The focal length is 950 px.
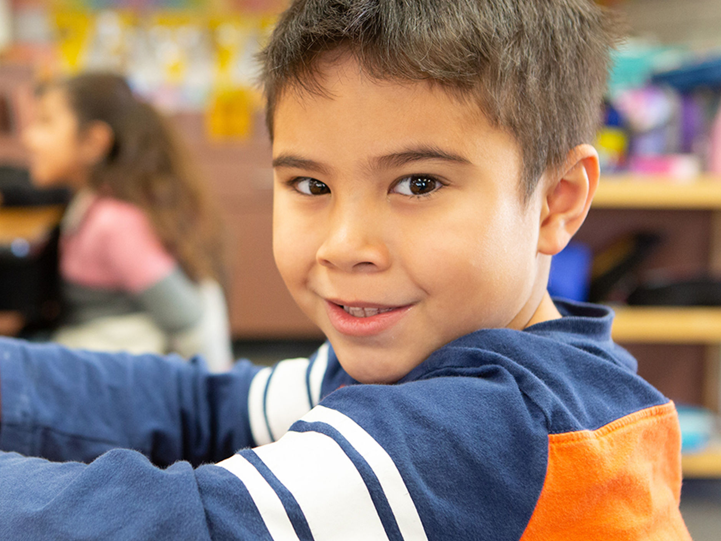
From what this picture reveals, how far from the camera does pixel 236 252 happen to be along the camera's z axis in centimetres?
361

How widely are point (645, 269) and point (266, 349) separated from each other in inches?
66.8

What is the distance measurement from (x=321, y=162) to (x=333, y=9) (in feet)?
0.34

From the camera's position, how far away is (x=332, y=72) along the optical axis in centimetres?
63

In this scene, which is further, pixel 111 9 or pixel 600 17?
pixel 111 9

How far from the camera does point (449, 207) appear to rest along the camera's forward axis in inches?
23.7

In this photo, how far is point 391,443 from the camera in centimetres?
51

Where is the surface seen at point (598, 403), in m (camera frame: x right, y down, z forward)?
(0.15, 0.08, 0.60)

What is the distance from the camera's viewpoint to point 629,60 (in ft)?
7.81

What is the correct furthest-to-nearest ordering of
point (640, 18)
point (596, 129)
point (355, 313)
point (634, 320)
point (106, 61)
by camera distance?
point (106, 61), point (640, 18), point (634, 320), point (596, 129), point (355, 313)

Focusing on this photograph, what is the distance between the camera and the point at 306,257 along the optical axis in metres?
0.65

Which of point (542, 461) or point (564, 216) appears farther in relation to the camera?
point (564, 216)

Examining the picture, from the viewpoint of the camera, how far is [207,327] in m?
2.11

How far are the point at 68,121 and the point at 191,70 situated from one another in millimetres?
1886

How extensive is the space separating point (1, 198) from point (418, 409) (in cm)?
205

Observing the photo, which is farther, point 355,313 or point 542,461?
point 355,313

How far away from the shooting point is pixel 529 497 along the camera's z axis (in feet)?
1.76

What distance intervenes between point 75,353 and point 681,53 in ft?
7.06

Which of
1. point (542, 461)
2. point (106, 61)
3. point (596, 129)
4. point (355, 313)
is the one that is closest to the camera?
point (542, 461)

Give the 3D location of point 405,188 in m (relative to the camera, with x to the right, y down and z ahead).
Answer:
(0.03, -0.05, 0.61)

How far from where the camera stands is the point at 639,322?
2359 millimetres

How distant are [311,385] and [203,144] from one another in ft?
9.41

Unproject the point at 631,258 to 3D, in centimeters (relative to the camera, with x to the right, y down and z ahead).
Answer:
(70, -3, 253)
